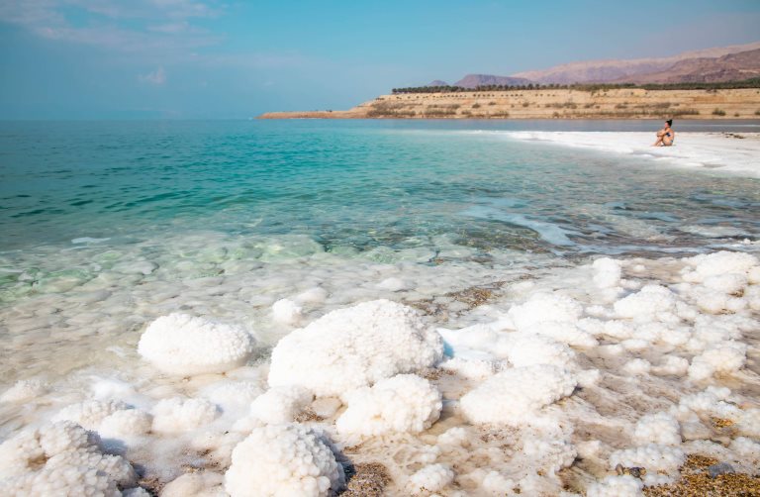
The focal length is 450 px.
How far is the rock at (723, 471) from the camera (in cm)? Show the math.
Opposite edges: (707, 472), (732, 466)
True span: about 13.1 cm
Span in pixels = sqrt((732 - 707)^2 + (472 - 466)^2) = 26 px
Depth = focal length * true span / span in pixels = 450 * 13.1 / 26 = 226.7 cm
